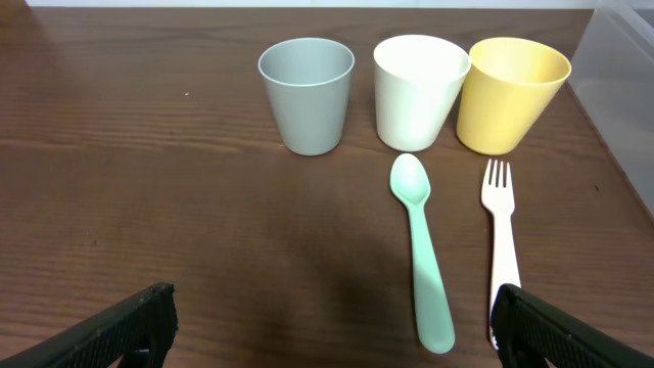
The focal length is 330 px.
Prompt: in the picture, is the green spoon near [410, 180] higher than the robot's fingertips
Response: yes

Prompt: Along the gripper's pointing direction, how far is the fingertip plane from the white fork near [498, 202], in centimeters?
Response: 16.4

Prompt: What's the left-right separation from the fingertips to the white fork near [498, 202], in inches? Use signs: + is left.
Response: -5.4

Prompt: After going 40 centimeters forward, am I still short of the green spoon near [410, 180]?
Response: no

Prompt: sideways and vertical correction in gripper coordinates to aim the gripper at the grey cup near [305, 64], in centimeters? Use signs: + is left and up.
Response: (2.2, 3.7)

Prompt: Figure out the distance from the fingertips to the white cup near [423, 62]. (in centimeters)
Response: 26.9

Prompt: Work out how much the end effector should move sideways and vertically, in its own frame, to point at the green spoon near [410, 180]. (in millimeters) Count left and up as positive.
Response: (-69, -48)

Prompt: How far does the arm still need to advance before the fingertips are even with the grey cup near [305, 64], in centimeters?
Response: 24.8

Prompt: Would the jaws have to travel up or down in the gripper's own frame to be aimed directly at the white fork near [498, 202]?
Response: down

